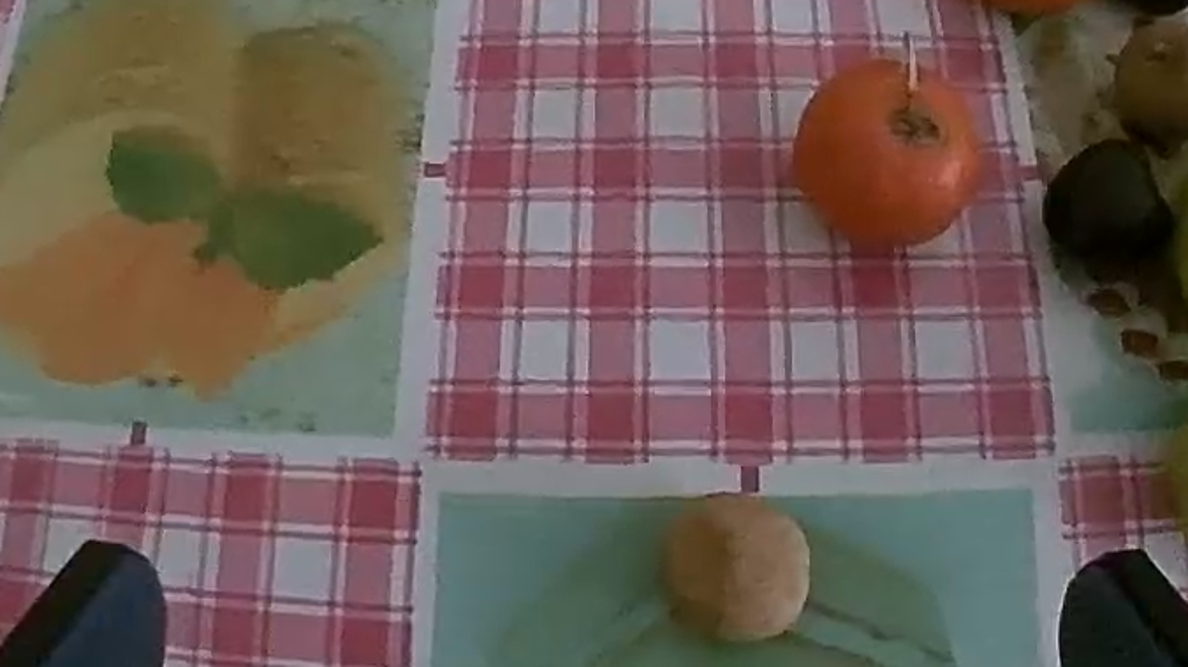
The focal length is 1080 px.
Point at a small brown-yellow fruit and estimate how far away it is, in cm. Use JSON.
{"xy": [736, 555], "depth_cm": 17.3}
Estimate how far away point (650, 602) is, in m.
0.186
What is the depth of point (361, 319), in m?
0.211
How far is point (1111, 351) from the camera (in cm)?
20.1
